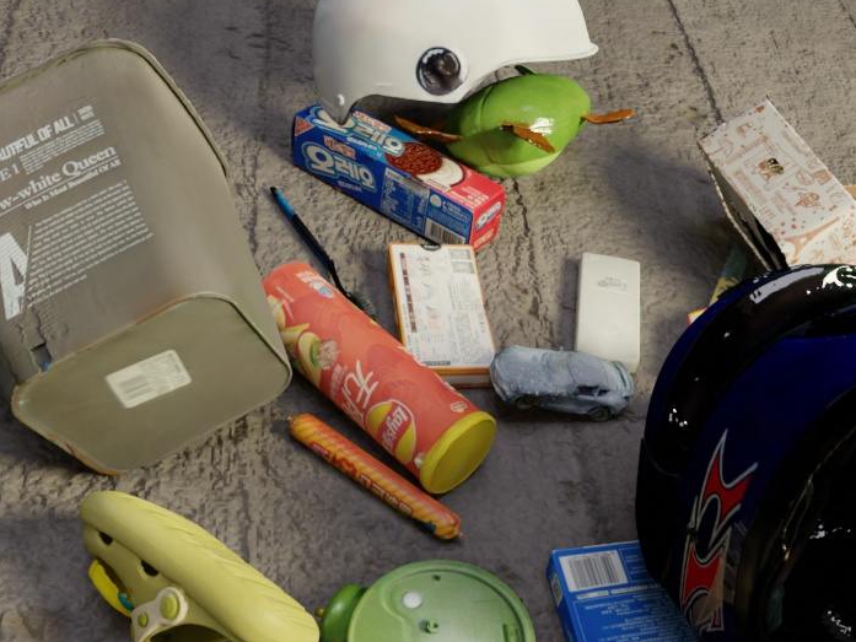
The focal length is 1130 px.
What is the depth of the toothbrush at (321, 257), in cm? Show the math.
Edges: (270, 186), (375, 318)
Real span across the line of sight ~ 14.8 cm
Span in pixels = sqrt((375 - 270)**2 + (318 - 186)**2) = 169 px
Depth = focal length * real span / span in pixels = 1130 * 14.8 / 169 = 99.0 cm
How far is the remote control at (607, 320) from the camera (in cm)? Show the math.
Edges: (607, 255), (607, 359)
Real span across the line of sight ~ 9.2 cm
Span in pixels = 359 - 255 = 104 px
Depth = focal length * real span / span in pixels = 1130 * 9.2 / 104 = 100.0 cm
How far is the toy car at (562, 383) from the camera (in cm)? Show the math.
Edges: (490, 371), (634, 391)
Real span across the line of sight ~ 11.6 cm
Span in pixels = sqrt((634 - 490)**2 + (391 - 371)**2) = 145 px
Depth = focal length * real span / span in pixels = 1130 * 11.6 / 145 = 90.4 cm
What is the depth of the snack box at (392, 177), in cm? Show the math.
Edges: (293, 118), (498, 229)
Real span across the line of sight ~ 21.5 cm
Span in pixels = sqrt((498 - 293)**2 + (229 - 118)**2) = 233 px
Depth = focal length * real span / span in pixels = 1130 * 21.5 / 233 = 104.3 cm
